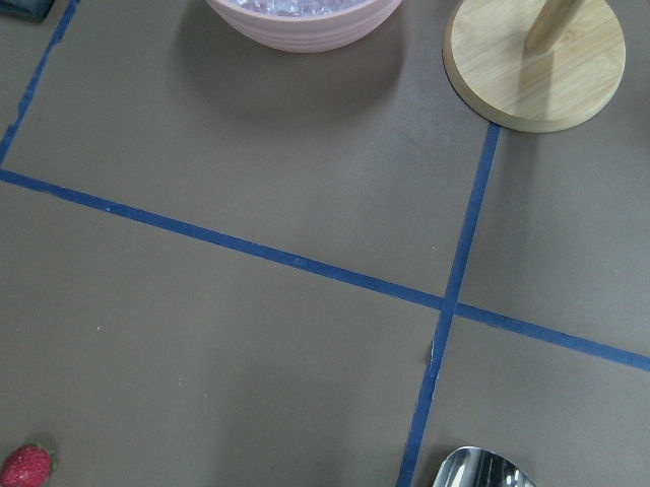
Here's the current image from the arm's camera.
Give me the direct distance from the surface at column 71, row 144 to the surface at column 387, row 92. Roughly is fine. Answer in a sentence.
It comes to 11 in.

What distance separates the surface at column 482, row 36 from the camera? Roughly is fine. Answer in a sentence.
Its depth is about 16 in.

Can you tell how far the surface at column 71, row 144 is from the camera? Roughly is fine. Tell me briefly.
Around 16 in.

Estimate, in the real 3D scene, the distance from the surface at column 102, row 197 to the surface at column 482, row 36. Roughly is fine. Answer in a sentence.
It comes to 14 in.

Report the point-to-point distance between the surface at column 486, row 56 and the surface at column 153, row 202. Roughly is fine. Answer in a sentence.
I'd say 12 in.

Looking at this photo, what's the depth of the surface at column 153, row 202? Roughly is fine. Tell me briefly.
Roughly 15 in from the viewpoint.

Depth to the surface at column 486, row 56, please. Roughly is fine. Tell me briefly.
Depth: 15 in.

